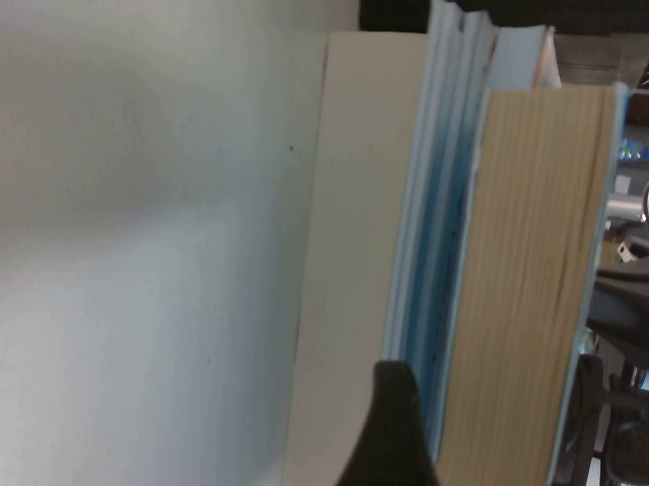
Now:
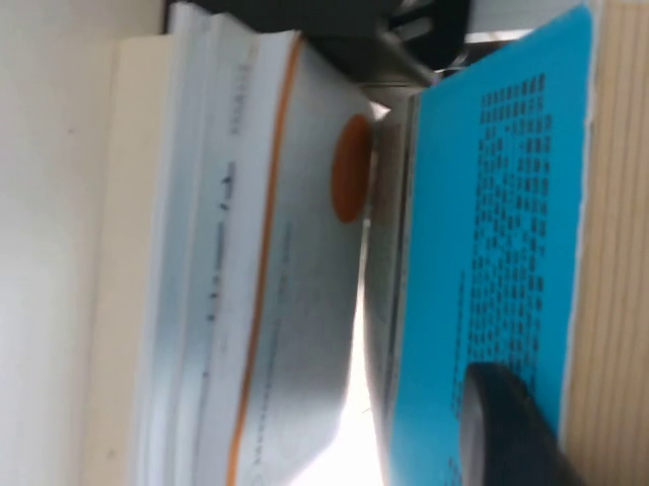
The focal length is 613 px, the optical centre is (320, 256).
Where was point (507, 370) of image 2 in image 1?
on the gripper
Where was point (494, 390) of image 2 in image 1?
on the gripper
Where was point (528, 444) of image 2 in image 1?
on the gripper
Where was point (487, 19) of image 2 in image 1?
out of view
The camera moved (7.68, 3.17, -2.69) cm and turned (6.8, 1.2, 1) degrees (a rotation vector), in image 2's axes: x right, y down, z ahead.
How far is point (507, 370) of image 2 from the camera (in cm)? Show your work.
Match in image 1: it moves with the camera, so can't triangulate
Depth: about 10.7 cm
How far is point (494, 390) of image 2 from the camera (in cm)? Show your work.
Match in image 1: it moves with the camera, so can't triangulate
Depth: about 9.8 cm
